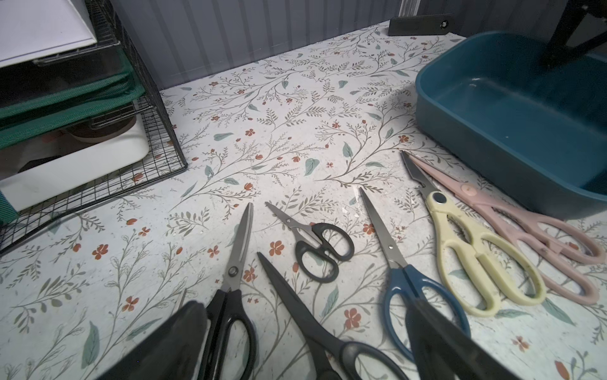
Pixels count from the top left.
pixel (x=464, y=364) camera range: 6.2 centimeters
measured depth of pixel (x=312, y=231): 23.6 centimeters
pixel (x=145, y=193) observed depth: 28.4 centimeters
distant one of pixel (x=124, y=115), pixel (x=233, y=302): Pixel (x=124, y=115)
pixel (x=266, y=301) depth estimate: 19.8 centimeters
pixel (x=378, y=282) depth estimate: 20.2 centimeters
